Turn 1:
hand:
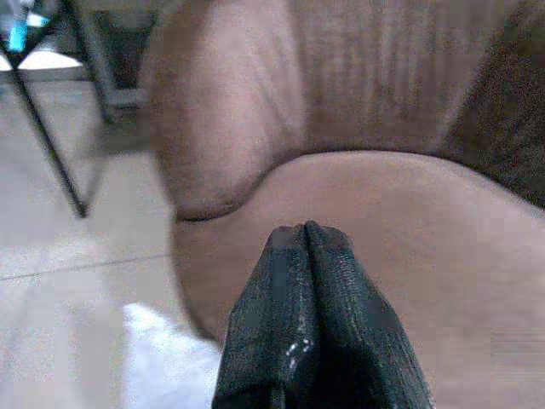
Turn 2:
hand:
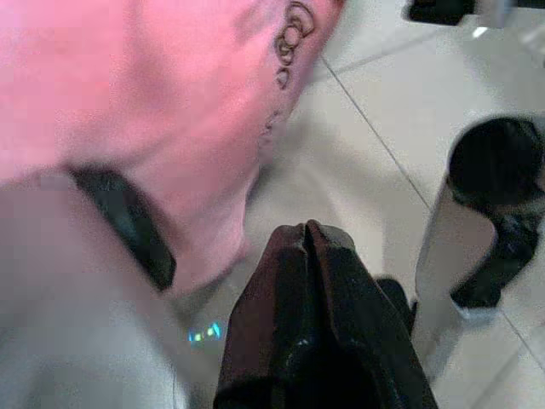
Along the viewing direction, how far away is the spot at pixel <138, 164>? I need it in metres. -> The spot at pixel <138, 164> lies at roughly 0.187 m from the camera.
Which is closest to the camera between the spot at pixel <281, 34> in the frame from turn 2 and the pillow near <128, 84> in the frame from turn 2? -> Of the pillow near <128, 84> in the frame from turn 2 and the spot at pixel <281, 34> in the frame from turn 2, the one nearer the lens is the pillow near <128, 84> in the frame from turn 2.
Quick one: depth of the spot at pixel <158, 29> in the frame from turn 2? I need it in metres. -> The estimated depth of the spot at pixel <158, 29> in the frame from turn 2 from the camera is 0.145 m.
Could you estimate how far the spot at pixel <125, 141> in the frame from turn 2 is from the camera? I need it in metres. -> Relative to the camera, the spot at pixel <125, 141> in the frame from turn 2 sits at a depth of 0.172 m.
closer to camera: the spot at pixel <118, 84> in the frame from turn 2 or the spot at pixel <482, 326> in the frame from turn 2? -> Comparing the spot at pixel <118, 84> in the frame from turn 2 and the spot at pixel <482, 326> in the frame from turn 2, the smaller distance from the camera belongs to the spot at pixel <118, 84> in the frame from turn 2.
